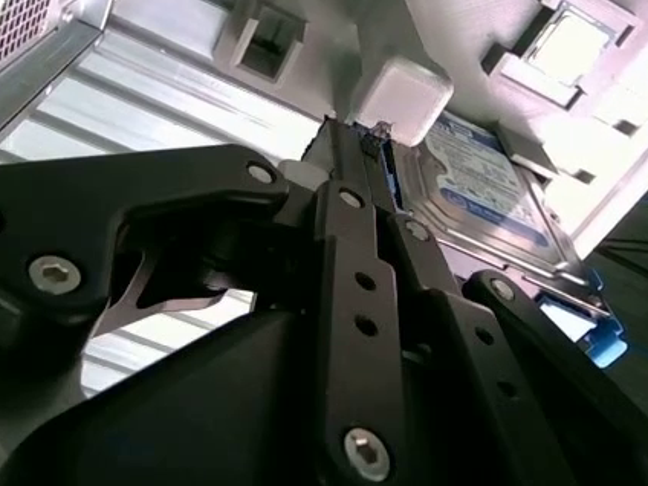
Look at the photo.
### Report the depth value at the point at x=381, y=346.
8.3 centimeters

### Along the viewing direction, how far away is the point at x=641, y=395?
171.7 centimeters

### depth from camera for the point at x=280, y=78
31.0 centimeters

### Relative to the point at x=236, y=375, how far back does the point at x=280, y=75 sit?
23.3 centimeters

### Let me know the depth of the point at x=311, y=104.
36.3 centimeters

### Let me know the depth of the point at x=619, y=173.
39.6 centimeters

